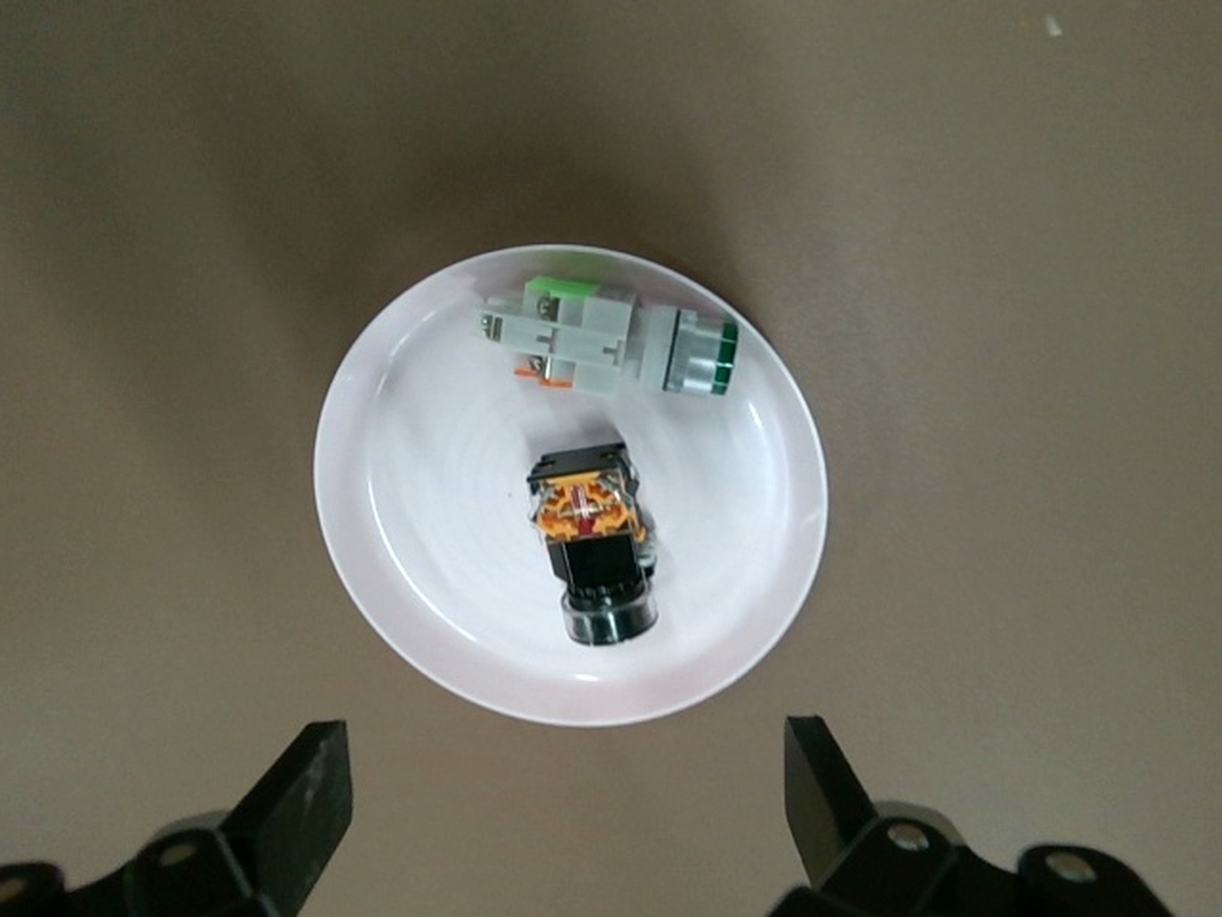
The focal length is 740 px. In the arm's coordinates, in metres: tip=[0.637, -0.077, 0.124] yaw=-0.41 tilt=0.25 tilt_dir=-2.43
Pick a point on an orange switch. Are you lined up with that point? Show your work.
Orange switch: pixel (594, 526)
Going straight down, the gripper lands at: (610, 543)
Error right in the picture ≈ -0.006 m
Error up in the picture ≈ 0.006 m
Picture right, in the arm's axes = (cos(yaw), sin(yaw)) = (cos(-0.41), sin(-0.41)) = (0.917, -0.399)
Picture up, in the arm's axes = (-sin(yaw), cos(yaw)) = (0.399, 0.917)
Move = error right * picture right + error up * picture up = -0.006 * (0.917, -0.399) + 0.006 * (0.399, 0.917) = (-0.003, 0.008) m
Goal = tip + move = (0.637, -0.077) + (-0.003, 0.008) = (0.634, -0.069) m
Distance to move = sqrt((-0.003)^2 + 0.008^2) = 0.009 m
Lined up (within 0.02 m)? 0.009 < 0.02, so yes
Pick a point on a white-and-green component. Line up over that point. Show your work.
White-and-green component: pixel (611, 344)
Going straight down, the gripper lands at: (610, 543)
Error right in the picture ≈ 0.002 m
Error up in the picture ≈ 0.070 m
Picture right, in the arm's axes = (cos(yaw), sin(yaw)) = (cos(-0.41), sin(-0.41)) = (0.917, -0.399)
Picture up, in the arm's axes = (-sin(yaw), cos(yaw)) = (0.399, 0.917)
Move = error right * picture right + error up * picture up = 0.002 * (0.917, -0.399) + 0.070 * (0.399, 0.917) = (0.030, 0.063) m
Goal = tip + move = (0.637, -0.077) + (0.030, 0.063) = (0.667, -0.014) m
Distance to move = sqrt(0.030^2 + 0.063^2) = 0.070 m
Already lined up (within 0.02 m)? 0.070 >= 0.02, so no
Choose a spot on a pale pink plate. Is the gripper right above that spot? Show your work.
Pale pink plate: pixel (373, 505)
Going straight down, the gripper lands at: (610, 543)
Error right in the picture ≈ -0.094 m
Error up in the picture ≈ 0.001 m
Picture right, in the arm's axes = (cos(yaw), sin(yaw)) = (cos(-0.41), sin(-0.41)) = (0.917, -0.399)
Picture up, in the arm's axes = (-sin(yaw), cos(yaw)) = (0.399, 0.917)
Move = error right * picture right + error up * picture up = -0.094 * (0.917, -0.399) + 0.001 * (0.399, 0.917) = (-0.086, 0.038) m
Goal = tip + move = (0.637, -0.077) + (-0.086, 0.038) = (0.551, -0.039) m
Distance to move = sqrt((-0.086)^2 + 0.038^2) = 0.094 m
Lined up (within 0.02 m)? 0.094 >= 0.02, so no
